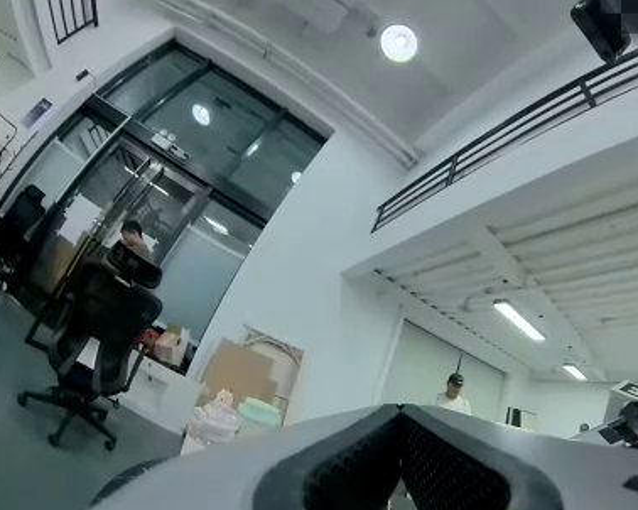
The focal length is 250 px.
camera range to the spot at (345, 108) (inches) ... 161.2
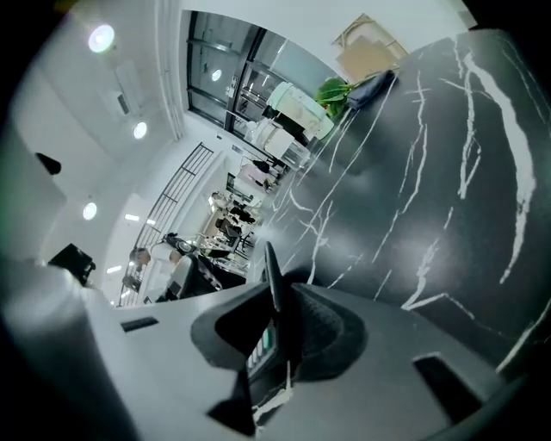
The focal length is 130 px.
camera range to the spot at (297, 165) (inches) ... 15.0
